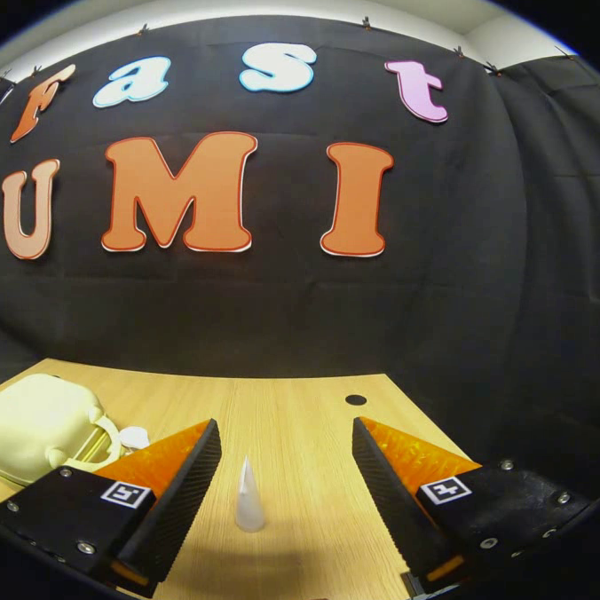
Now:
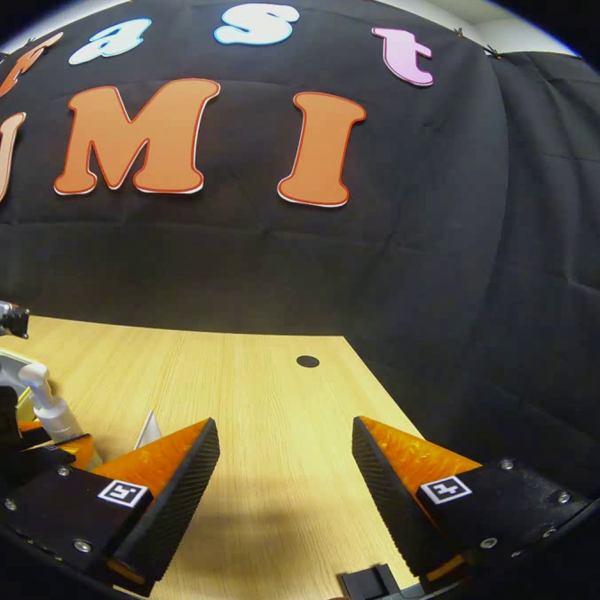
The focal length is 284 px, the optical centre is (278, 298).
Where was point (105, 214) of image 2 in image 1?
[155, 270]
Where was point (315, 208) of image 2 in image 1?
[356, 258]
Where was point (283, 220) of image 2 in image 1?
[327, 271]
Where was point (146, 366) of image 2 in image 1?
[206, 413]
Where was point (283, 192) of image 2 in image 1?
[326, 246]
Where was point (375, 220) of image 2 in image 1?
[410, 264]
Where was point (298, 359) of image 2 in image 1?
[347, 398]
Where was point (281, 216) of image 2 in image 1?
[325, 267]
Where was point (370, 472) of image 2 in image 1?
on the gripper
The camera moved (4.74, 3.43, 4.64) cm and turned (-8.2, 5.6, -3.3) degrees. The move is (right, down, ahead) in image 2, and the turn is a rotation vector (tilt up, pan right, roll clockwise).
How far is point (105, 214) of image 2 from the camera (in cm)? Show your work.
Match in image 1: (155, 270)
Lens distortion: too large to triangulate
Depth by eye ~ 53.4 cm
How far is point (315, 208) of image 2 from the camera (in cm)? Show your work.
Match in image 1: (356, 258)
Lens distortion: too large to triangulate
Depth by eye ~ 61.0 cm
